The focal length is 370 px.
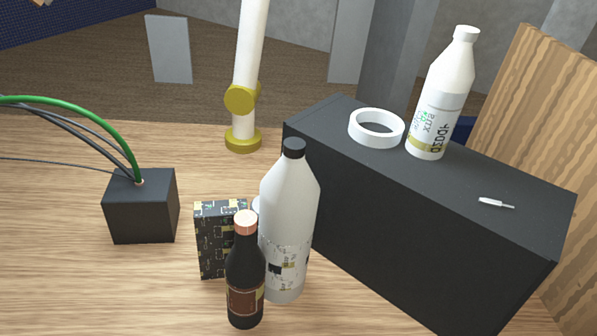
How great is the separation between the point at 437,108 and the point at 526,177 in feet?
0.617

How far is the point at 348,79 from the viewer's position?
9.172 feet

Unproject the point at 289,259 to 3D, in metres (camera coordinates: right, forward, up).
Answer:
(-0.014, 0.564, -0.140)

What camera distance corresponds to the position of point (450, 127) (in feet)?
1.808

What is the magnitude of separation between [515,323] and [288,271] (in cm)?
42.2

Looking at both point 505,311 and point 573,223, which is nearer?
point 505,311

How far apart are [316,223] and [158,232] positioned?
0.303 m

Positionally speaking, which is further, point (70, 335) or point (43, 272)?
point (43, 272)

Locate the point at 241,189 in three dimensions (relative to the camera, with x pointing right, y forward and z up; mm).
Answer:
(-134, 863, -51)

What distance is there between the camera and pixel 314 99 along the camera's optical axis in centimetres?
257.8

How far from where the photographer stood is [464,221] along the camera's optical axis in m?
0.490

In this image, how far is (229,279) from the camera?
52.6 centimetres

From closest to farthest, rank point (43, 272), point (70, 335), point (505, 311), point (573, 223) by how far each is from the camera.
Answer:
point (505, 311) < point (70, 335) < point (43, 272) < point (573, 223)

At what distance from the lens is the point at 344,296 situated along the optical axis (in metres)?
0.663

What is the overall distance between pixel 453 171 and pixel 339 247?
24.8 cm

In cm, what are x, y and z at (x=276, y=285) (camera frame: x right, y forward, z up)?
(-3.6, 60.6, -19.4)

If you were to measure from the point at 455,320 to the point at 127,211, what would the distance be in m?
0.583

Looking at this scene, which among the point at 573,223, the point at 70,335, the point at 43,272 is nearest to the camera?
the point at 70,335

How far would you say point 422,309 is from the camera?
0.617 metres

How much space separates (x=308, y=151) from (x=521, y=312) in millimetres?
491

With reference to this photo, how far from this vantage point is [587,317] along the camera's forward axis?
0.717 meters

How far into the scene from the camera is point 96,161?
89.5cm
